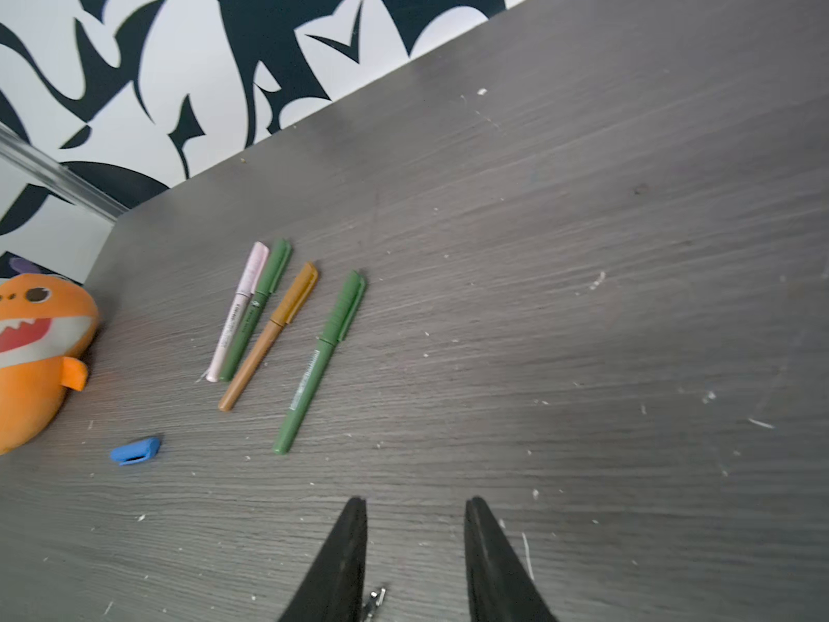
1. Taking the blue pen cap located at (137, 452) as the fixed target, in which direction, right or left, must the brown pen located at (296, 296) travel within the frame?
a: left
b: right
a
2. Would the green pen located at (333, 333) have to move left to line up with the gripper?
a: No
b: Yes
a
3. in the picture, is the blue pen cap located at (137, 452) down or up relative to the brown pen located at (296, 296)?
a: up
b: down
b
